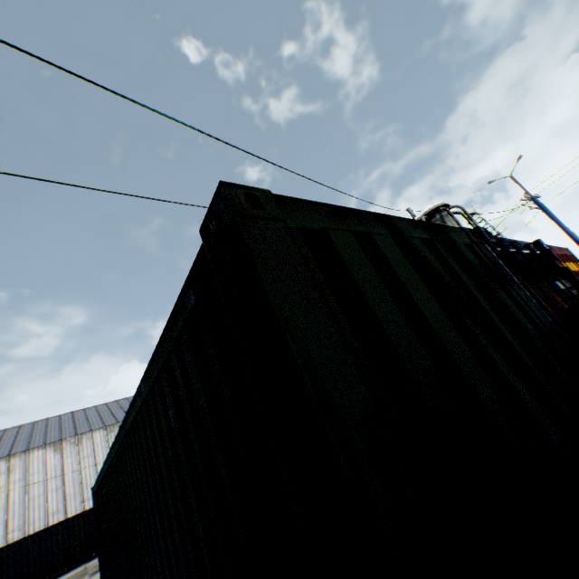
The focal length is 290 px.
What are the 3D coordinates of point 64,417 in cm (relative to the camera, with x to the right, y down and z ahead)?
(-3257, 1854, 4194)

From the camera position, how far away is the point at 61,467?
31.8 meters

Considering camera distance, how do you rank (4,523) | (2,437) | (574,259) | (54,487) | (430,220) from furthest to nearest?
(2,437) → (54,487) → (4,523) → (430,220) → (574,259)

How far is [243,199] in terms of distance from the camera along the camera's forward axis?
1.15m

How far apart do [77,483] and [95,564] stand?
1944cm

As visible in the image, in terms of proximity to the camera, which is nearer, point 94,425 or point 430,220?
point 430,220

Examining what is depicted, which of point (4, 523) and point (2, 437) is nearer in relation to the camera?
point (4, 523)

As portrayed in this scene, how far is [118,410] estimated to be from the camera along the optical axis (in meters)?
42.4

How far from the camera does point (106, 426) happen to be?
36.3m

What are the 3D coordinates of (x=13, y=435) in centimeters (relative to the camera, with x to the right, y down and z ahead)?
(-3514, 1858, 3681)

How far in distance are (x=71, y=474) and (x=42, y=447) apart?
15.2ft

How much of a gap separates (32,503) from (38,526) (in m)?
2.36

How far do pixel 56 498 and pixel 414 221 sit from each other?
4341 centimetres

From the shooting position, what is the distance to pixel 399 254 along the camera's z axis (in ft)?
5.36

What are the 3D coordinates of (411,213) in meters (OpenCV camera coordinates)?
(4.74, -2.97, 11.27)

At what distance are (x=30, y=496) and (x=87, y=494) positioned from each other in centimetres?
497

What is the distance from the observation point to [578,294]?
3750mm

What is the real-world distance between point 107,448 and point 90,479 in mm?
3369

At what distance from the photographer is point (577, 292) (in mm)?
3785

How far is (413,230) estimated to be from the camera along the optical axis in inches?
77.8

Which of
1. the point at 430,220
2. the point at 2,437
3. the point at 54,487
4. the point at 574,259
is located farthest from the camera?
the point at 2,437

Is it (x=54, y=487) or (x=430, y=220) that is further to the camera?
(x=54, y=487)

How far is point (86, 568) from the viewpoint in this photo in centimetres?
1666
